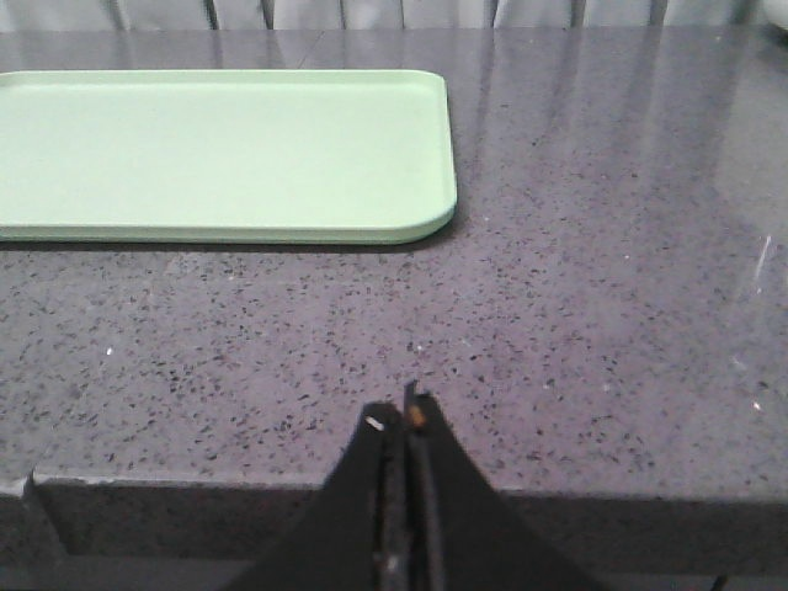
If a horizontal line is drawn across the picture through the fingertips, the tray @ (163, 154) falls above it.
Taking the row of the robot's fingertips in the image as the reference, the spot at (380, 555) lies below it.
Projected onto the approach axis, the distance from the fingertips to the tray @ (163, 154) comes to 28.4 centimetres.
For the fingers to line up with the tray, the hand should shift 14.6 centimetres left.
